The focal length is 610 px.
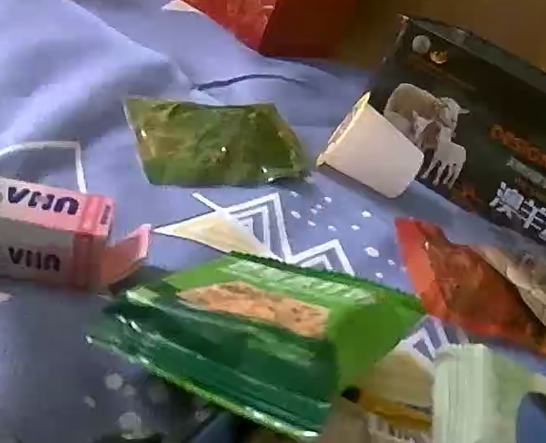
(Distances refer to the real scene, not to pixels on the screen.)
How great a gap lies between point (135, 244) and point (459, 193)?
203mm

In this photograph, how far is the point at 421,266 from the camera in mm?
246

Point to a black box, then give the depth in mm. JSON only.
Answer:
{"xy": [544, 199], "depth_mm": 315}

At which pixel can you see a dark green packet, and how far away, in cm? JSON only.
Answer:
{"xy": [211, 141], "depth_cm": 29.0}

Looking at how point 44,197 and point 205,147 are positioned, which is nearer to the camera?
point 44,197

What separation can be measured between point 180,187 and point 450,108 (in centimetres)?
16.7

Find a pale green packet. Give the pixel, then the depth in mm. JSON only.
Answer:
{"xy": [483, 430], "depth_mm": 137}

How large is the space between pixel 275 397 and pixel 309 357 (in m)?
0.010

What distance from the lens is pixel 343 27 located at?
539 mm

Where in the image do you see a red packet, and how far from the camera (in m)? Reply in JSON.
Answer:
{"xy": [461, 282], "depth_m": 0.237}

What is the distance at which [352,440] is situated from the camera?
130 mm

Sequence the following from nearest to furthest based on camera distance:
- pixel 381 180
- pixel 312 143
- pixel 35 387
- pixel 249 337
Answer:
pixel 249 337 < pixel 35 387 < pixel 381 180 < pixel 312 143

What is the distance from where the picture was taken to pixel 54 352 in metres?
0.163

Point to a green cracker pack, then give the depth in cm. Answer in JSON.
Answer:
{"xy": [260, 331], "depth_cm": 12.8}

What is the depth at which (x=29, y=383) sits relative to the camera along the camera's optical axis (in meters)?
0.152

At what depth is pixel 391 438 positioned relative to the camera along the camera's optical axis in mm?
133

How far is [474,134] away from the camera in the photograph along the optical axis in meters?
0.332

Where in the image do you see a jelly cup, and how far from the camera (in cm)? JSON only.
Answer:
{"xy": [374, 154], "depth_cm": 30.3}

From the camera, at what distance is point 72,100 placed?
0.291 meters

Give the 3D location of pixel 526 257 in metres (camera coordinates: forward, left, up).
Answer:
(0.273, -0.118, -0.016)

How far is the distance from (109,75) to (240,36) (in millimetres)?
187

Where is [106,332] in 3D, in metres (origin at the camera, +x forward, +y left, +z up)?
(0.153, 0.043, -0.028)

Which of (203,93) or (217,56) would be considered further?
(217,56)
